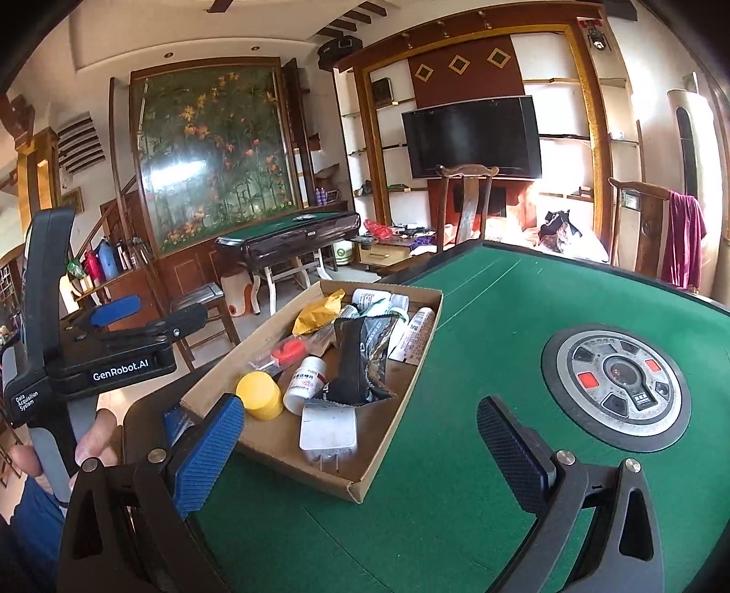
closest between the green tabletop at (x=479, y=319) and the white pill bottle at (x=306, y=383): the white pill bottle
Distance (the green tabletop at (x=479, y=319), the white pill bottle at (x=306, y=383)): 24.9 centimeters
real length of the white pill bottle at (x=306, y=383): 5.6 centimeters
